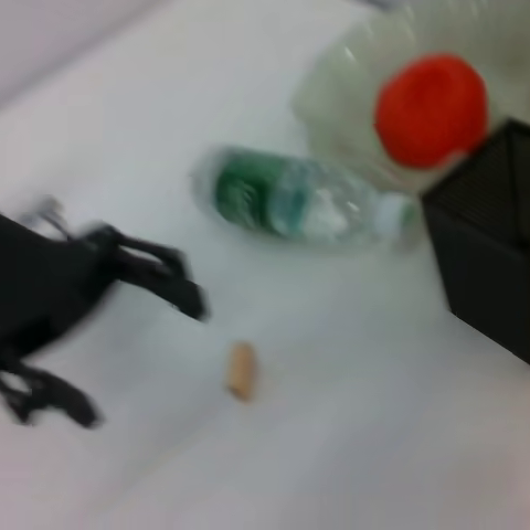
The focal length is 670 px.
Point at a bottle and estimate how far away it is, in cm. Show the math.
Location: (296, 199)
Edges: (298, 241), (312, 160)
Span in pixels = √((312 − 298)² + (241 − 160)²) = 82 px
Real span ≈ 6.0 cm
Depth = focal length × real span ÷ span in pixels = 670 × 6.0 ÷ 82 = 49.0 cm
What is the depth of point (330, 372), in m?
0.43
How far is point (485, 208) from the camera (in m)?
0.34
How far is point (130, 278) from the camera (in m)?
0.39
